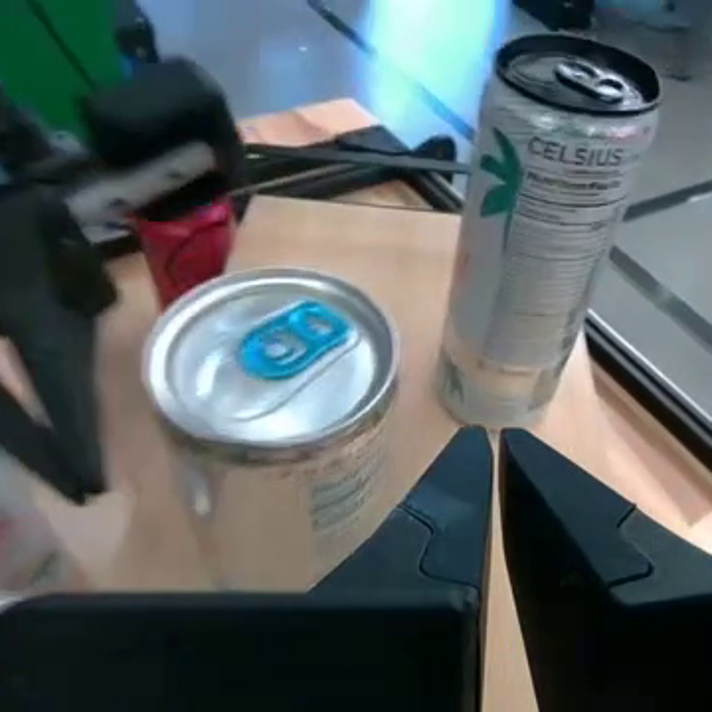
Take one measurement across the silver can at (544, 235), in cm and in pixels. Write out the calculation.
Actual size ≈ 5.1 cm
Edge pixels: (462, 210), (604, 254)
Size in the image = √((604 − 462)² + (254 − 210)²) = 149 px
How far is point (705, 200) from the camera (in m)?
2.30
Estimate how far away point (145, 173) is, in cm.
20.3
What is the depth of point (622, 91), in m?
0.19
